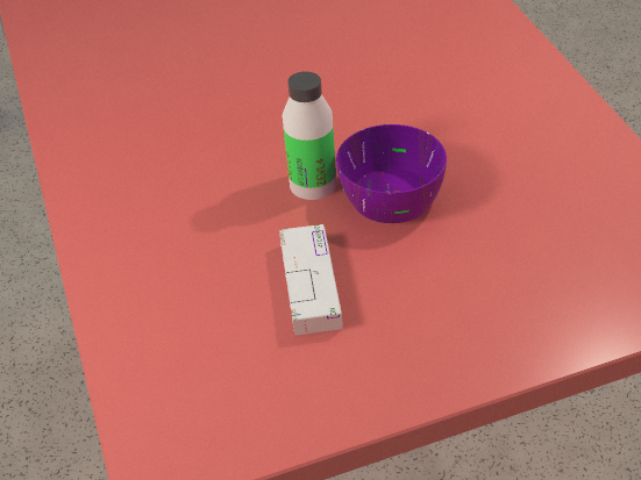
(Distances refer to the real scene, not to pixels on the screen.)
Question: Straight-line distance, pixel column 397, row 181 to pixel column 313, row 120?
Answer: 118 millimetres

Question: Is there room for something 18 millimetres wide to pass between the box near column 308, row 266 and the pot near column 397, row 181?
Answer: yes

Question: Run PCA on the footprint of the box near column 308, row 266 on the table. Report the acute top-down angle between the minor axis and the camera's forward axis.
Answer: 83 degrees

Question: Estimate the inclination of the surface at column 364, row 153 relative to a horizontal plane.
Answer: 75 degrees

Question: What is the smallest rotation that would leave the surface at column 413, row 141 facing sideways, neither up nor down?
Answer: 9 degrees

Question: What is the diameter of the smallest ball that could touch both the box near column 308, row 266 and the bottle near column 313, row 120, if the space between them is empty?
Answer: 59 millimetres

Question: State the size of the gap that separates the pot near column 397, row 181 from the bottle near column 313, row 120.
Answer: 5 millimetres

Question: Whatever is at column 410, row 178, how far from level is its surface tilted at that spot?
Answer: 1 degree

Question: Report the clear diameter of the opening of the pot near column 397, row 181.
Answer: 101 millimetres

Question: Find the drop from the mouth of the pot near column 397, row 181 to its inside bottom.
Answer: 45 millimetres

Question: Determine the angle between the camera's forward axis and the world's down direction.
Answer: 47 degrees

